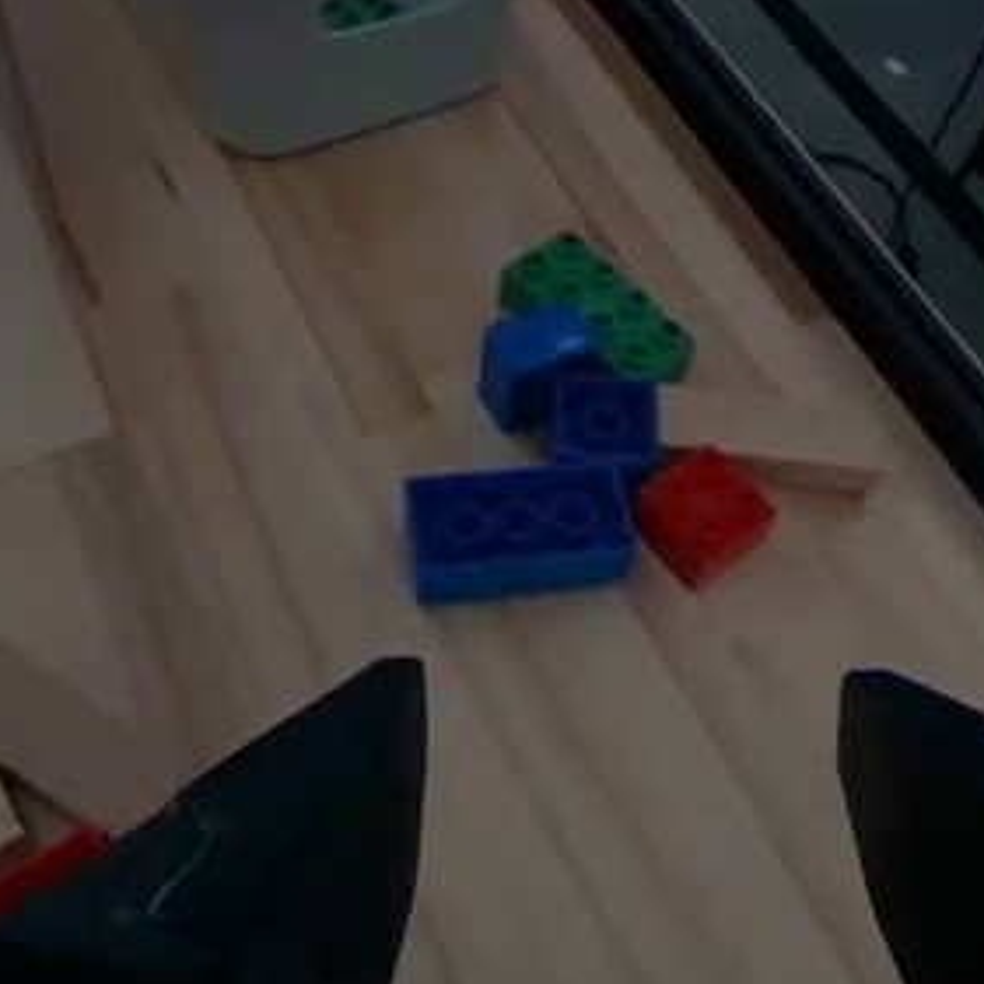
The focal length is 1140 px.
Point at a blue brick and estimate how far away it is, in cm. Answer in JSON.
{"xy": [516, 530], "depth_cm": 33.6}
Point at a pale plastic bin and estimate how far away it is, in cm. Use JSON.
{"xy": [292, 85], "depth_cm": 39.6}
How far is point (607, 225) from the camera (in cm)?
43.0
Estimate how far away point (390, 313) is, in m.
0.393
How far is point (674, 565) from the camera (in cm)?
35.1
